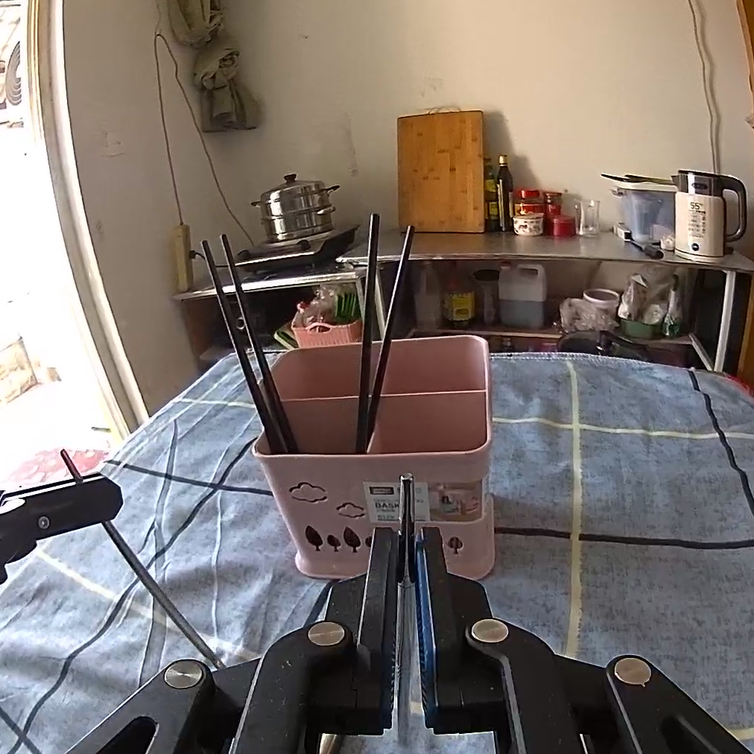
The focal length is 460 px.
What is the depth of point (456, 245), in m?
1.234
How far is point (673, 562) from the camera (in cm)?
27.6
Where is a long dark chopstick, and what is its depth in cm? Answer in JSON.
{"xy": [360, 436], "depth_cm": 28.5}
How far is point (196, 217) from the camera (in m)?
1.420
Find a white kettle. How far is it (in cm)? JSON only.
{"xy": [703, 238], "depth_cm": 89.5}
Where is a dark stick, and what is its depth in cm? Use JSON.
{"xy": [240, 295], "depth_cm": 27.2}
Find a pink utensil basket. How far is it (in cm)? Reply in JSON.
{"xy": [331, 493], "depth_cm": 27.9}
